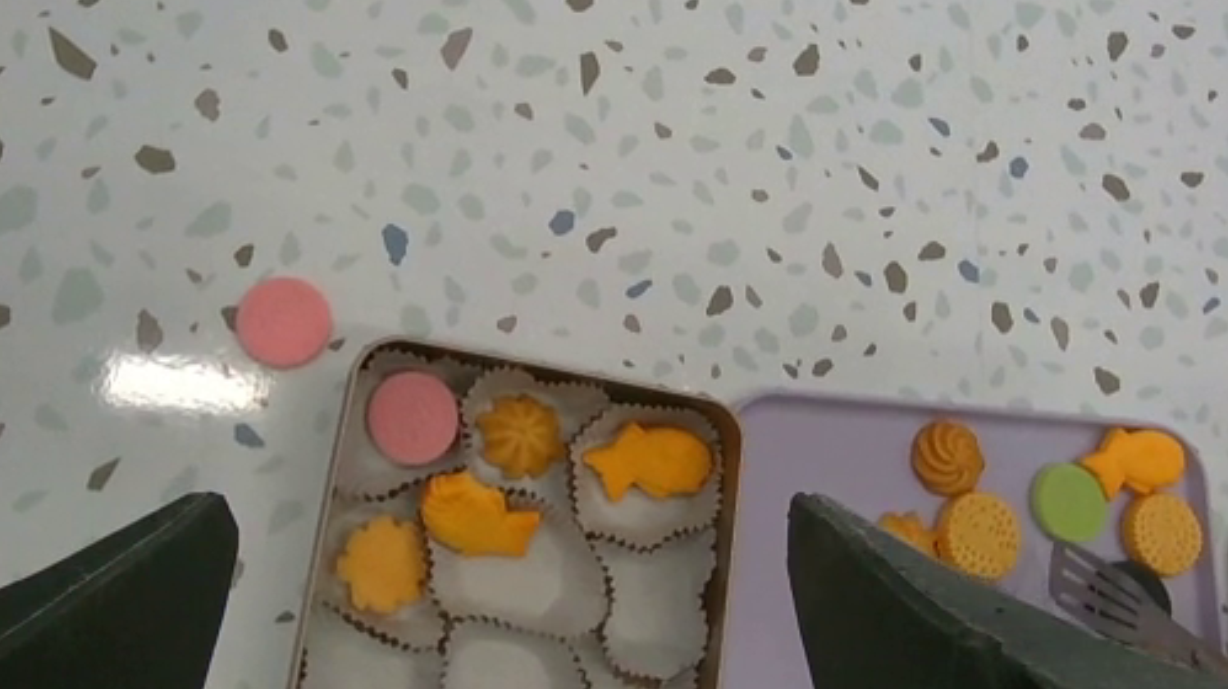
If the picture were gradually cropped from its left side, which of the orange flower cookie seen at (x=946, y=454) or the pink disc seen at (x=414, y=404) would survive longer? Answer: the orange flower cookie
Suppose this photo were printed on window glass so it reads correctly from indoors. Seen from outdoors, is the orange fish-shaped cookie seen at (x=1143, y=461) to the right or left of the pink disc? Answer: left
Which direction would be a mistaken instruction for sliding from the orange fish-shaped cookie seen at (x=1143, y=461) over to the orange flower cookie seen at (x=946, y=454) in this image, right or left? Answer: right
